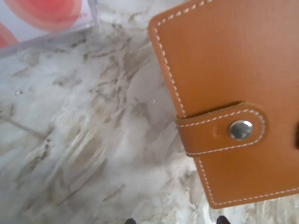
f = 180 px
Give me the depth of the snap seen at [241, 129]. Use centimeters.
About 8.2 cm.
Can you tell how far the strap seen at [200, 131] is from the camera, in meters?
About 0.085 m.
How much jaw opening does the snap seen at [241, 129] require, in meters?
About 0.011 m.
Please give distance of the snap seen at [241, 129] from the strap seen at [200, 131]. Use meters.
About 0.019 m.
